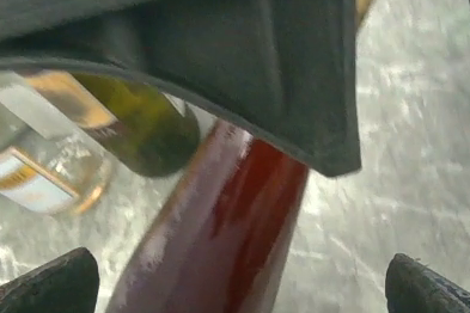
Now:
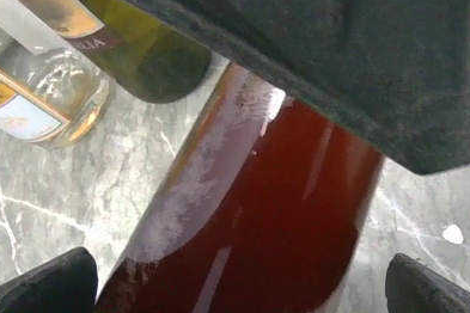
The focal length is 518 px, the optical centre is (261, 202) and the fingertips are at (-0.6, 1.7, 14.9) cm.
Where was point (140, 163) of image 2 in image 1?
[140, 228]
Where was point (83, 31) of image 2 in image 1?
[99, 123]
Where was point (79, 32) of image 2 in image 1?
[96, 124]
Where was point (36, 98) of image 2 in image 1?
[53, 176]
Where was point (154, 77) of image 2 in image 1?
[151, 156]
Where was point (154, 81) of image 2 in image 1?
[151, 159]
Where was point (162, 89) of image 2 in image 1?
[157, 165]
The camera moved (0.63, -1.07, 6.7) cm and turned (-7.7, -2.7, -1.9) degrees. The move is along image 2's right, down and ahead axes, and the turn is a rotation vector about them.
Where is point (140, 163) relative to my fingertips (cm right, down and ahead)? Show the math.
Same point in image 1: (140, 228)
Lens distortion: small
Corrected for the turn = (140, 228) rotated by (7.7, 2.7, 1.9) degrees = (166, 155)
Disparity in x = 166 - 140 = 26 px
Pixels from centre = 166 - 261 = -95 px
Depth = (focal length * move right - pixels from centre * move ahead) / disparity = (518 * 0.63 - (-95) * 6.7) / 26 = (326.34 - (-636.5)) / 26 = 962.84 / 26 = 37.0 cm
Right of the camera = (x - centre x) * depth / focal length = (140 - 261) * 37.0 / 518 = -8.6 cm
Down from the camera = (y - centre y) * depth / focal length = (163 - 202) * 37.0 / 518 = -2.8 cm
Offset = (right, down, depth) - fingertips = (-8.6, -2.8, 37.0) - (-0.6, 1.7, 14.9) = (-8.0, -4.5, 22.1) cm
Between the fingers? no
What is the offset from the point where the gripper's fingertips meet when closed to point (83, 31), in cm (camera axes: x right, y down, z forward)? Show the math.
Same point in image 1: (99, 123)
Lens distortion: small
Corrected for the turn = (99, 123) rotated by (7.7, 2.7, 1.9) degrees = (125, 46)
Disparity in x = 125 - 83 = 42 px
Pixels from centre = 125 - 261 = -136 px
Depth = (focal length * move right - pixels from centre * move ahead) / disparity = (518 * 0.63 - (-136) * 6.7) / 42 = (326.34 - (-911.2)) / 42 = 1237.54 / 42 = 29.5 cm
Right of the camera: about -10.3 cm
Down from the camera: about -9.8 cm
Offset = (right, down, depth) - fingertips = (-10.3, -9.8, 29.5) - (-0.6, 1.7, 14.9) = (-9.7, -11.5, 14.6) cm
Between the fingers? no
